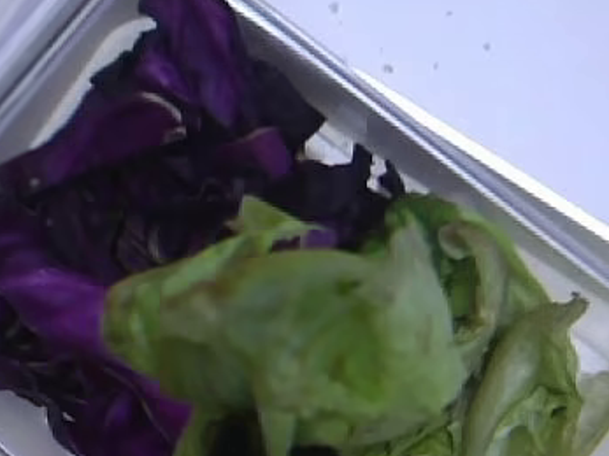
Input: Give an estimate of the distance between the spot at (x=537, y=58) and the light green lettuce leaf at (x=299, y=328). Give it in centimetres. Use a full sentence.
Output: The spot at (x=537, y=58) and the light green lettuce leaf at (x=299, y=328) sit about 19.4 cm from each other.
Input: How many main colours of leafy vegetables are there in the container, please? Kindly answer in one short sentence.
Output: There are two main colours of leafy vegetables.
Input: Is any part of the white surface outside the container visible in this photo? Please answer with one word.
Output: Yes
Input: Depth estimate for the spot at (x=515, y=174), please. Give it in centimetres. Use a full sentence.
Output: In this image, the depth of the spot at (x=515, y=174) is roughly 24.6 cm.
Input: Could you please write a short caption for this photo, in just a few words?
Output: Green lettuce and purple cabbage in a container
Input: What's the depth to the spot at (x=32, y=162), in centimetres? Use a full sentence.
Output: Seen from the camera, the spot at (x=32, y=162) lies at a depth of 24.1 cm.
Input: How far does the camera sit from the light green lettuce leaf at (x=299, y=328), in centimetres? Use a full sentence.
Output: The depth of the light green lettuce leaf at (x=299, y=328) is 11.3 cm.
